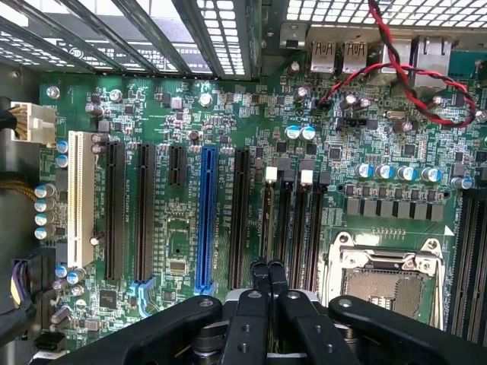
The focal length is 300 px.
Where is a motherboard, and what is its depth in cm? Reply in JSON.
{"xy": [186, 179], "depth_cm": 19.4}
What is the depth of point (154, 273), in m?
0.201
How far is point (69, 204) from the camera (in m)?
0.183
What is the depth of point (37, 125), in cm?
17.4
